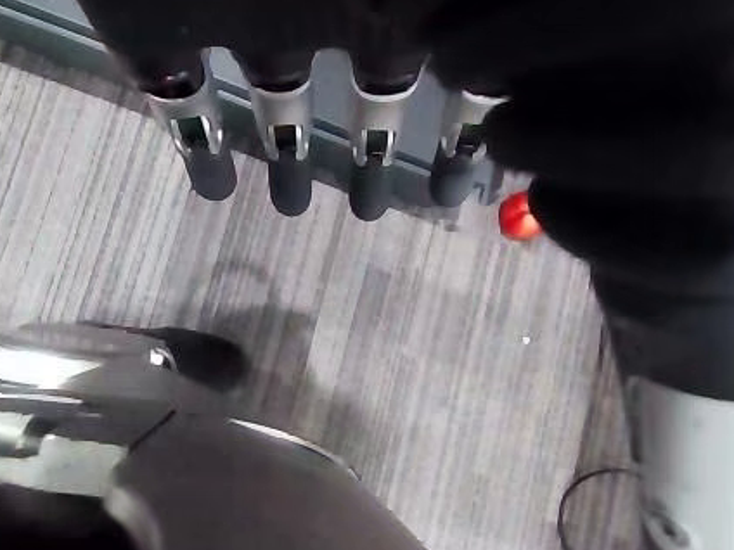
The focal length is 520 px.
### Does pixel x=33, y=504 lie beyond 20 cm of the camera?
[a] No [b] Yes
a

### Does pixel x=470, y=204 lie beyond 40 cm of the camera?
[a] Yes [b] No
a

### Does pixel x=456, y=367 lie beyond 30 cm of the camera?
[a] Yes [b] No
a

### Does pixel x=580, y=504 lie beyond 40 cm of the camera?
[a] No [b] Yes
b

### Does pixel x=281, y=538 lie beyond 6 cm of the camera?
[a] No [b] Yes
b

### Does pixel x=693, y=6 lie beyond 12 cm of the camera?
[a] Yes [b] No
b

